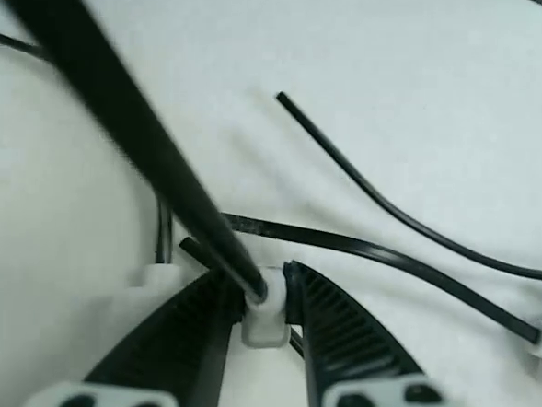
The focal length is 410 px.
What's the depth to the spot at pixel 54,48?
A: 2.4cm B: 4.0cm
B
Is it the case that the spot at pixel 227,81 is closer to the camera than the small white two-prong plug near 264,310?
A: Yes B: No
B
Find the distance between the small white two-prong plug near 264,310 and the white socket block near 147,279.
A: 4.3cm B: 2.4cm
A
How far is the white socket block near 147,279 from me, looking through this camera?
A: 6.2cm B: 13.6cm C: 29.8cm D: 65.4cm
B
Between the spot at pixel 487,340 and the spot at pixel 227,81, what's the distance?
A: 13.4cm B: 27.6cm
A
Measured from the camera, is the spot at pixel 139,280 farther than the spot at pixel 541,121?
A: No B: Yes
A
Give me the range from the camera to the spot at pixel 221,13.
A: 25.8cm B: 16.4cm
B
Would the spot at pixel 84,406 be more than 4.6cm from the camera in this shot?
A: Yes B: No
A
